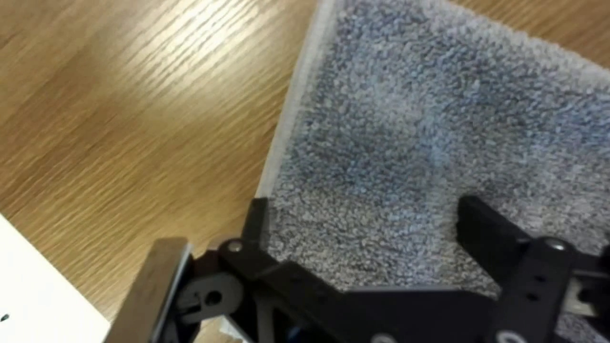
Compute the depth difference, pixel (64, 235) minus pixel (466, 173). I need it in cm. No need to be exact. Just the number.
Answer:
3
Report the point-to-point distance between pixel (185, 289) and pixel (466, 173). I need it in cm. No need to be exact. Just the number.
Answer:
13
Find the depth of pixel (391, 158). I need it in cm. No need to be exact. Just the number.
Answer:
16
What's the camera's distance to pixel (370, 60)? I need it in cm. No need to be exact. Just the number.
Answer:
16
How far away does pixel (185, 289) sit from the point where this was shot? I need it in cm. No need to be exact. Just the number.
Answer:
10
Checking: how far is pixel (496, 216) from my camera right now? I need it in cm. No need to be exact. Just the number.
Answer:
14
